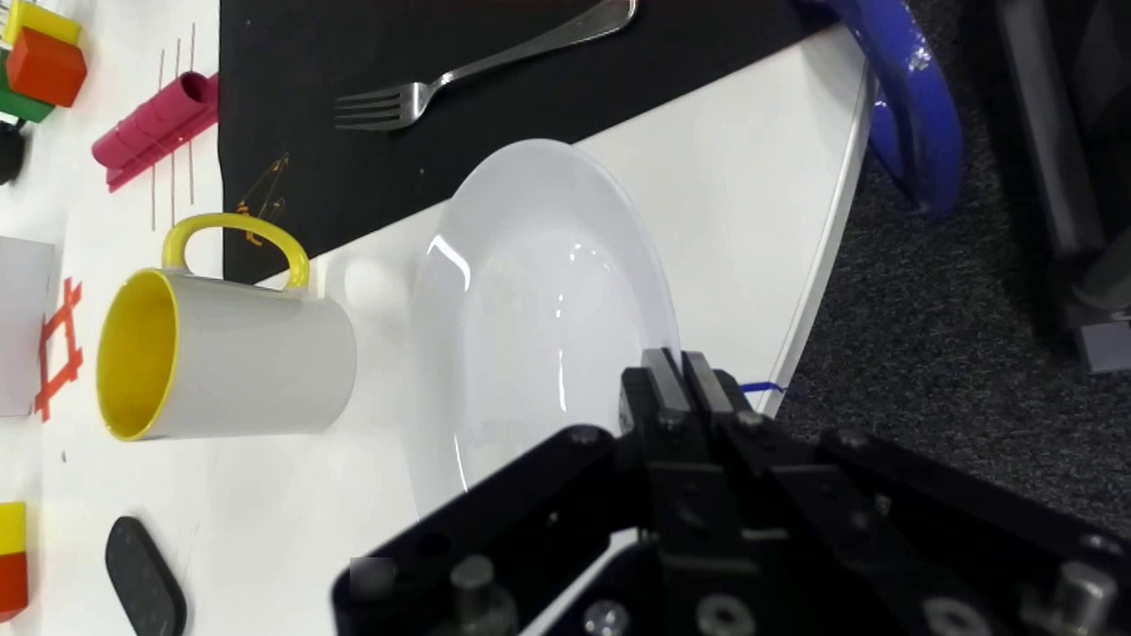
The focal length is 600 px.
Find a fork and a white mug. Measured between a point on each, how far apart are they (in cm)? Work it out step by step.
Fork: pixel (520, 53), depth ≈ 29.6 cm
White mug: pixel (257, 361), depth ≈ 29.3 cm
Difference across the image ≈ 19.7 cm
Depth difference = 29.6 - 29.3 = 0.3 cm
Distance = √(difference across the image² + depth difference²) = √(19.7² + 0.3²) = 19.7 cm
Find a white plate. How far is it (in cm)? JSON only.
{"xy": [530, 283], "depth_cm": 25.0}
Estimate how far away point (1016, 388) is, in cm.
78.4
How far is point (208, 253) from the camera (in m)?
0.449
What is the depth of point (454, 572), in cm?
8.5
